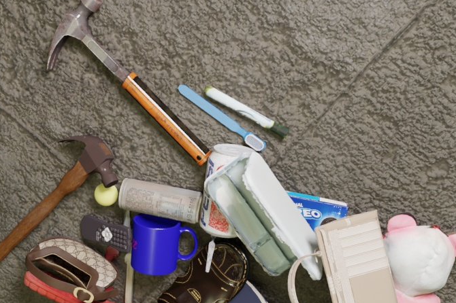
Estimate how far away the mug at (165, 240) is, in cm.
105.6
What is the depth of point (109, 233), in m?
1.075
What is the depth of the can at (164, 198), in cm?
103.9
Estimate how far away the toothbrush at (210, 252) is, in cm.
97.9
